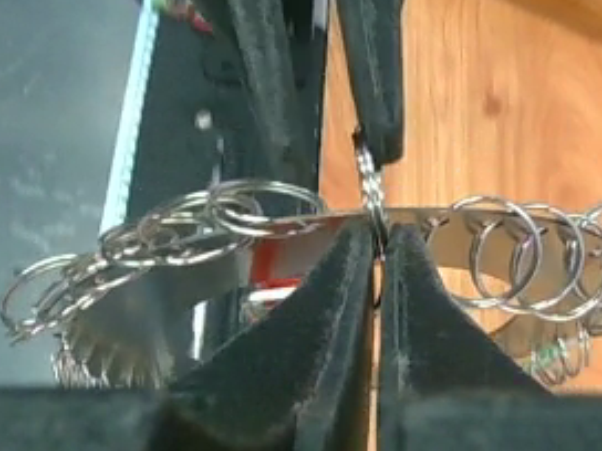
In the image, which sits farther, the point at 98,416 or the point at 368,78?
the point at 368,78

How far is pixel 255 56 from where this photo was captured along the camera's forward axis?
0.14 metres

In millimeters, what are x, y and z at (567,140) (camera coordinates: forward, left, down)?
(565, -181, -58)

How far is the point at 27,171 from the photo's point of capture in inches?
22.33

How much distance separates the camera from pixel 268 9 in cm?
13.5

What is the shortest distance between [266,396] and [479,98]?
52.5cm

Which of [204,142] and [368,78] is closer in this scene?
[368,78]

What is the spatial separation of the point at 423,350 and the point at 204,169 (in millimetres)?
481

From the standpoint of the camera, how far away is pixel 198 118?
0.57 m

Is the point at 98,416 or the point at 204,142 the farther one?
the point at 204,142

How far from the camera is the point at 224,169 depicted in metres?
0.56

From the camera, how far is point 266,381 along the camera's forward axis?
8.3 centimetres

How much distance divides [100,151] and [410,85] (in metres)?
0.21

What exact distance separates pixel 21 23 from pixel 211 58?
135 mm

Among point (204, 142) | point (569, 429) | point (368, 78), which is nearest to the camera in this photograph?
point (569, 429)

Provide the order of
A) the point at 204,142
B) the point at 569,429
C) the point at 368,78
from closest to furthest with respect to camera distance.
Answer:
the point at 569,429, the point at 368,78, the point at 204,142

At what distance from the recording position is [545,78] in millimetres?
583

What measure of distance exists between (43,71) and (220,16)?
1.516ft

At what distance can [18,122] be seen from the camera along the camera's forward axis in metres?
0.58

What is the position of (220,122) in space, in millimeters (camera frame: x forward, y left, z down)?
(574, 52, -69)

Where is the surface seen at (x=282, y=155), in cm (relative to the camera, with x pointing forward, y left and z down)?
(14.1, 0.3, -1.2)

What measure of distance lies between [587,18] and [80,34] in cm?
35.3

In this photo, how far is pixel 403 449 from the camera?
3.3 cm
